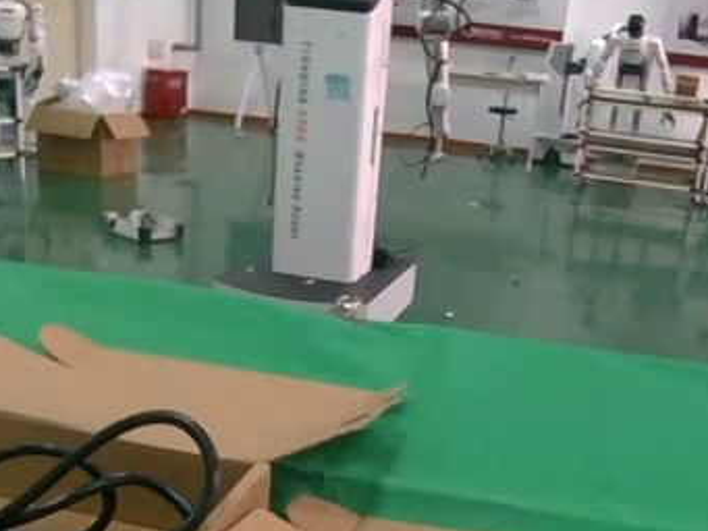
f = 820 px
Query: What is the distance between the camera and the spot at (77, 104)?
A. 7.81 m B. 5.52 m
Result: B
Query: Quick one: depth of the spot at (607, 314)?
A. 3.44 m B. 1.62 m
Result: A
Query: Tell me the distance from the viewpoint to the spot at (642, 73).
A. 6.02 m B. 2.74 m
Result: A
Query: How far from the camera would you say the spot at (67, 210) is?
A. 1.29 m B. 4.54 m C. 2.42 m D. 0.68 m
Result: B
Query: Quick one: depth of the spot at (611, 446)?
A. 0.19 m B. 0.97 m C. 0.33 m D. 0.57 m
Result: D
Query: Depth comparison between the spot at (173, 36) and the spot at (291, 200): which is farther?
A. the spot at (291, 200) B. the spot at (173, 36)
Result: B
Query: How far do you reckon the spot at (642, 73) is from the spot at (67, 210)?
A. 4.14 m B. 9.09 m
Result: A
